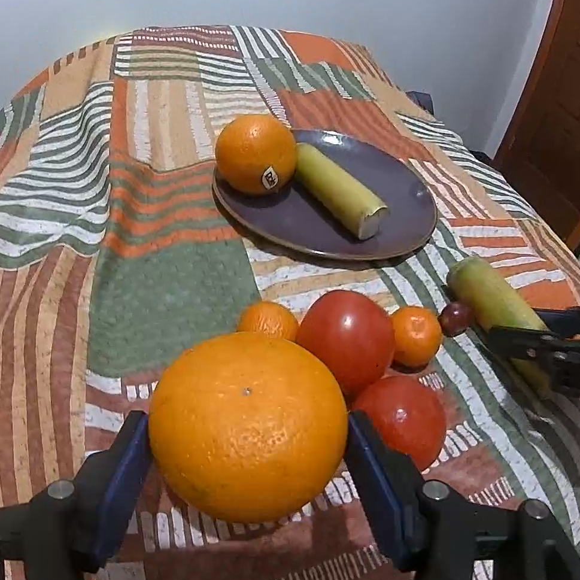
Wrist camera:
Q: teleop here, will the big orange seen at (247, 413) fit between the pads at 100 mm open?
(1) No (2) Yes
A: (2)
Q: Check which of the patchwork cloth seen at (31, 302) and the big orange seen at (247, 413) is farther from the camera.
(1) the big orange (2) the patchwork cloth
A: (2)
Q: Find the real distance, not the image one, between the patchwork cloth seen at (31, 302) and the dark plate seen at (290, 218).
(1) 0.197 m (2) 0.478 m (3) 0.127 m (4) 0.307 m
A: (1)
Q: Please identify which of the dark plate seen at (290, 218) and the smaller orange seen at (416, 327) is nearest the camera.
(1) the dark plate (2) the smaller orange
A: (2)
